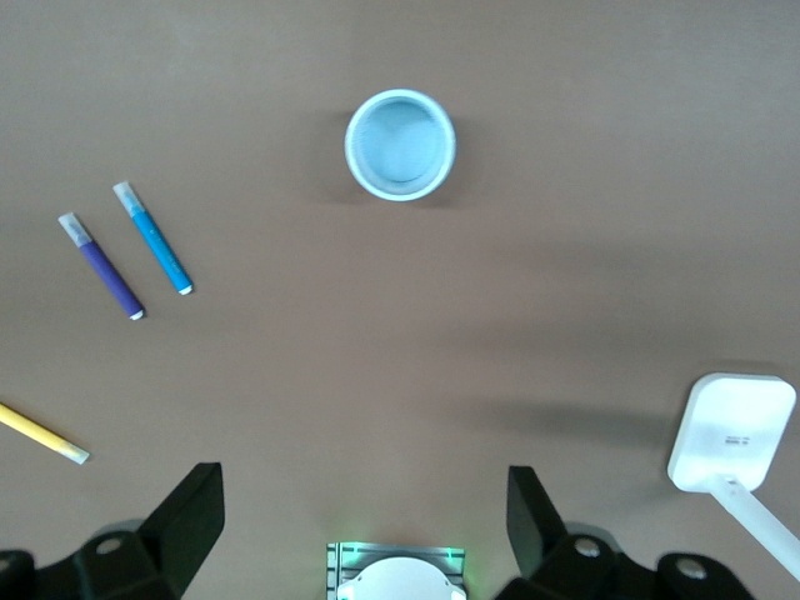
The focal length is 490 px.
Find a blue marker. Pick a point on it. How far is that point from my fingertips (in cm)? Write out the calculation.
Where the fingertips would meet: pixel (371, 478), depth ≈ 16.4 cm
Blue marker: pixel (145, 225), depth ≈ 51.9 cm
Forward = object depth - fingertip depth = 51.9 - 16.4 = 35.5 cm
Right of the fingertips ≈ -26.7 cm
Down from the fingertips ≈ -14.2 cm
Total distance = √(forward² + right² + down²) = √(35.5² + (-26.7)² + (-14.2)²) = 46.6 cm
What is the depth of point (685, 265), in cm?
53.8
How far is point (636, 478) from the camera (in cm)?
64.0
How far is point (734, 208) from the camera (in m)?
0.516
